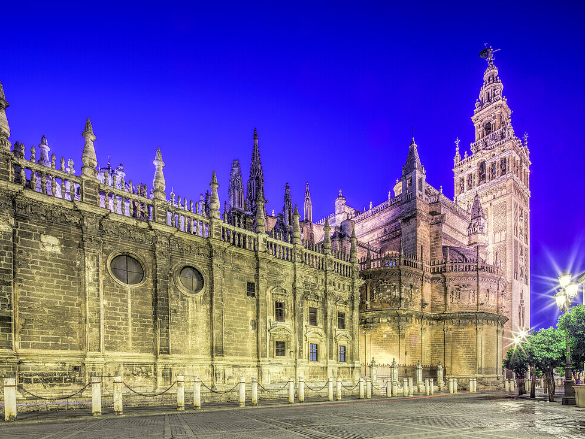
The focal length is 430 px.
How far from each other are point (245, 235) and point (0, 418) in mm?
14749

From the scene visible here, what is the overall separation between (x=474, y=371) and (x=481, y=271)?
8706mm

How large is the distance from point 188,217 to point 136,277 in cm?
413

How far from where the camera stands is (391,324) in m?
36.7

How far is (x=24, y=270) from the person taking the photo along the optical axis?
53.4 feet

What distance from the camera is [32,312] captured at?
16189 millimetres

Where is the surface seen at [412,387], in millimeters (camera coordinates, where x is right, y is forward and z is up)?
(7842, 28136, -10961)

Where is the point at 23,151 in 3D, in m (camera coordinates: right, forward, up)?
(-10.98, 17.85, 2.78)

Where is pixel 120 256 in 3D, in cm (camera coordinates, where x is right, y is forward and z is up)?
(-767, 1943, -166)

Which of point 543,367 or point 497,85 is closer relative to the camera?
point 543,367

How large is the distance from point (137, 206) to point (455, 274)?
97.2ft

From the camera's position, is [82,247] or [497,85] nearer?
[82,247]

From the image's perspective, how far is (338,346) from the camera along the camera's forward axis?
29472 millimetres

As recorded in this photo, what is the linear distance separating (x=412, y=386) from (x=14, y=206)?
24.7m

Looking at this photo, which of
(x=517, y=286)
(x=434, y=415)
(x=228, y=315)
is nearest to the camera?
(x=434, y=415)

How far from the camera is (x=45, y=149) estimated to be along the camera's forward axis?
2222cm

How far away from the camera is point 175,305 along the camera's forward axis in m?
20.8

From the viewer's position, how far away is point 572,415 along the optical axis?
15.2m

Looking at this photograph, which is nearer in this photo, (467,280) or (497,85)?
(467,280)

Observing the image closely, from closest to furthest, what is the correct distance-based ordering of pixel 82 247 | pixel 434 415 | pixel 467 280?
pixel 434 415, pixel 82 247, pixel 467 280

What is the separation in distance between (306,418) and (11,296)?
11292mm

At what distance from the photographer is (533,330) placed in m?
38.5

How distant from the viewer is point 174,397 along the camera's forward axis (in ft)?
63.5
